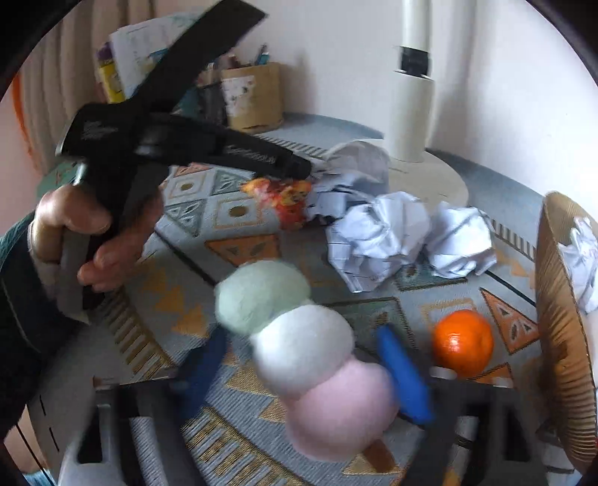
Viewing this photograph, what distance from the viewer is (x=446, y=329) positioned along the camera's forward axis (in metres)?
0.099

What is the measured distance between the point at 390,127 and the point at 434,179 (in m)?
0.074

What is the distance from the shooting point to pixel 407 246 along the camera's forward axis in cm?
11.1

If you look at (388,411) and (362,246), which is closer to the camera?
(388,411)

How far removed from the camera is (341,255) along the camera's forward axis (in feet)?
0.458

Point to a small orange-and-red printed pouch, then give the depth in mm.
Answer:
(284,197), 173 mm

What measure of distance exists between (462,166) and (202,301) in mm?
326

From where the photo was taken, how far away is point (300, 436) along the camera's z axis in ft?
0.248

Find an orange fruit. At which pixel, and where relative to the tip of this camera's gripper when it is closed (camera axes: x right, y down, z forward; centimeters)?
(461, 343), offset (7.8, 0.2, -4.0)

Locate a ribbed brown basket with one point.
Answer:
[560, 329]

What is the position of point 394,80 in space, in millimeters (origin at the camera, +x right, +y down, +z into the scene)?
(92, -183, 160)

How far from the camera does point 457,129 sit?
20.5 cm

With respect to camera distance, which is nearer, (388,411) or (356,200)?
(388,411)

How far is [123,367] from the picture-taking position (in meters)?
0.111

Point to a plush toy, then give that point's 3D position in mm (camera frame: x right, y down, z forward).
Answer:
(303, 347), at (1, 34, 91)

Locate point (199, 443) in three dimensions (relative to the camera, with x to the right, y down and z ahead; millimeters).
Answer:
(-55, 96, 87)

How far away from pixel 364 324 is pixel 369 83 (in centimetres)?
31.1

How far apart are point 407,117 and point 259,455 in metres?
0.292

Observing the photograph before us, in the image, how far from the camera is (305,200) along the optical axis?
0.504 ft

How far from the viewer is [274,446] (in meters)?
0.088
